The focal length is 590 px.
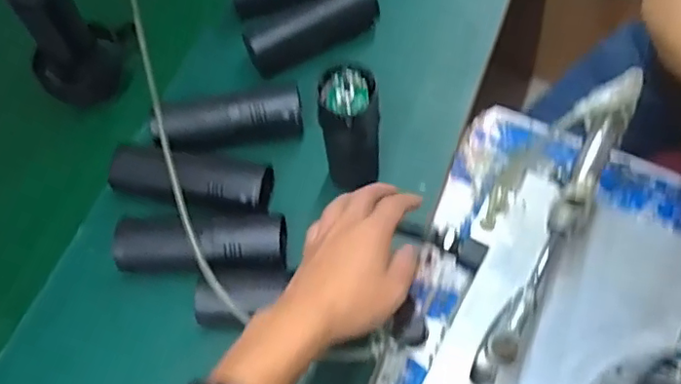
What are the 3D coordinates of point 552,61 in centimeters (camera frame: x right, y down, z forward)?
(47.9, -29.3, 129.7)

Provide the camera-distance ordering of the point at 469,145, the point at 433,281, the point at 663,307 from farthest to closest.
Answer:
1. the point at 469,145
2. the point at 433,281
3. the point at 663,307

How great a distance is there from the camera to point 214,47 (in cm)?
76.5

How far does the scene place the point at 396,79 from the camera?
688 millimetres

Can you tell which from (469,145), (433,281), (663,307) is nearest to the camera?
(663,307)

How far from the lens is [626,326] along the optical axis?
41.8 cm

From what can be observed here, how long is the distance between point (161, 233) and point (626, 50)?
0.739 metres

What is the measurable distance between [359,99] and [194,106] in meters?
0.224

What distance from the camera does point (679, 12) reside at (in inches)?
22.34

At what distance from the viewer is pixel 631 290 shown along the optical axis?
1.427ft

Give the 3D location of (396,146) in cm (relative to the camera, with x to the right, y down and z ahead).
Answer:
(6.3, -5.1, 65.1)

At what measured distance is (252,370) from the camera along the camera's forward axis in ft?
1.120

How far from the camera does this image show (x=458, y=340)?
43.9 centimetres

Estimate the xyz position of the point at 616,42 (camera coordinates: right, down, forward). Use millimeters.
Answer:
(437, -237, 908)

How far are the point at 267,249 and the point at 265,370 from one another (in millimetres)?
237

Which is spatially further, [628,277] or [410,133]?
[410,133]

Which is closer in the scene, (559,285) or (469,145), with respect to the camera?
(559,285)

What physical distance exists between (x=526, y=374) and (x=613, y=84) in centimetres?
21.7

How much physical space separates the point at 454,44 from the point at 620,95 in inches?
12.16

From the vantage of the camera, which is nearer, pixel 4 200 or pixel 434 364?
pixel 434 364

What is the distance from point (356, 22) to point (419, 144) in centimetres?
18.4

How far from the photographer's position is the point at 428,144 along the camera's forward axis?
64.7 centimetres

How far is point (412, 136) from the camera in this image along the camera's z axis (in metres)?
0.651
